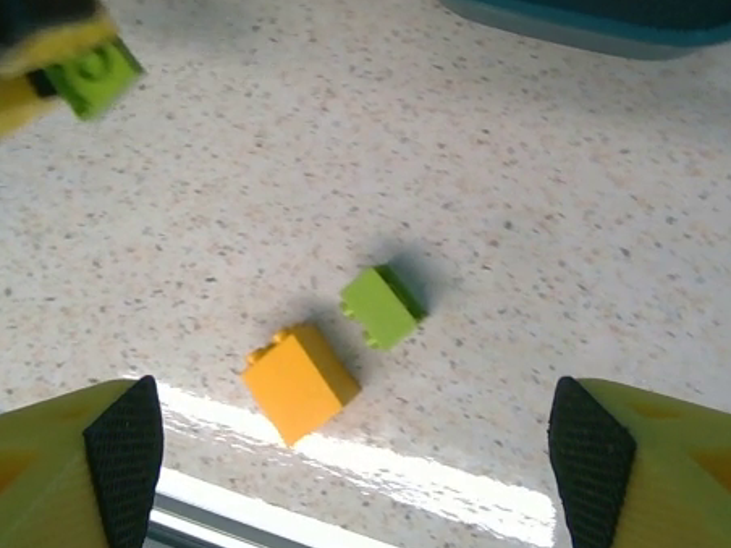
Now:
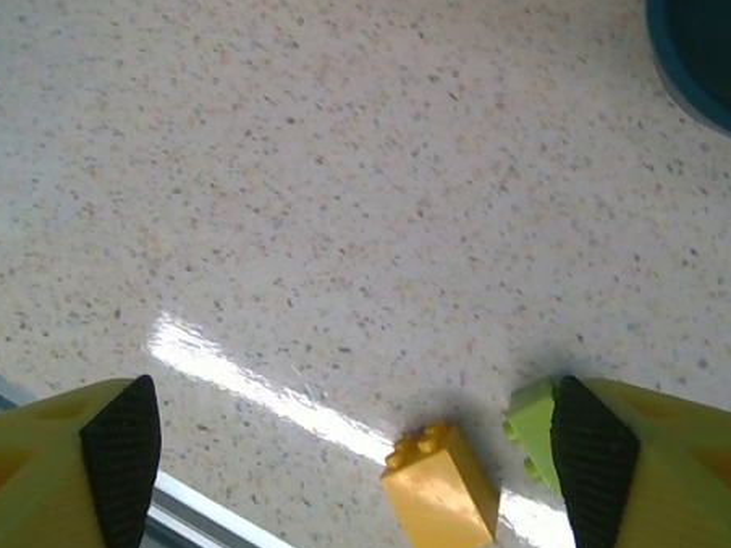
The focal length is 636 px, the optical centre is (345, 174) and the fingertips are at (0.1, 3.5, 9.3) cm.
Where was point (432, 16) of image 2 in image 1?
out of view
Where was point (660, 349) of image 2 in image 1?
[472, 221]
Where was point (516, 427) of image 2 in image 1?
[350, 302]
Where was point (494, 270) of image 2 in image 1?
[326, 181]
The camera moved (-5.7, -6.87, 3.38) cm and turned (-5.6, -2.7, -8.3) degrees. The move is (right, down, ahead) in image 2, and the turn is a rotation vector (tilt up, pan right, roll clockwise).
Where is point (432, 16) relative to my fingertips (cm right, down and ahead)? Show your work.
In image 1: out of view, so can't triangulate
Estimated depth ≈ 28.8 cm
Right of the camera = (x − centre x) × depth / focal length = (432 − 345) × 28.8 / 636 = 3.9 cm
Down from the camera = (y − centre y) × depth / focal length = (16 − 174) × 28.8 / 636 = -7.2 cm
Offset = (right, down, depth) − fingertips = (3.9, -7.2, 28.8) − (0.1, 3.5, 9.3) = (3.8, -10.7, 19.5) cm
Between the fingers? no
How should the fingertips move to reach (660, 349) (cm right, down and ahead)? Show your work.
In image 1: (472, 221)
Lens distortion: small
Corrected for the turn = (472, 221) rotated by (5.6, 2.7, 8.3) degrees = (499, 179)
Disparity in y = 179 − 349 = -170 px
Pixels from centre = 179 − 174 = 5 px
Depth = (focal length × move down − pixels from centre × move ahead) / disparity = (636 × (-6.87) − 5 × 3.38) / (-170) = (-4369.32 − 16.9) / (-170) = -4386.22 / (-170) = 25.8 cm
Right of the camera ≈ 12.9 cm
Down from the camera ≈ 7.2 cm
Offset = (right, down, depth) − fingertips = (12.9, 7.2, 25.8) − (0.1, 3.5, 9.3) = (12.8, 3.7, 16.5) cm
Between the fingers? no
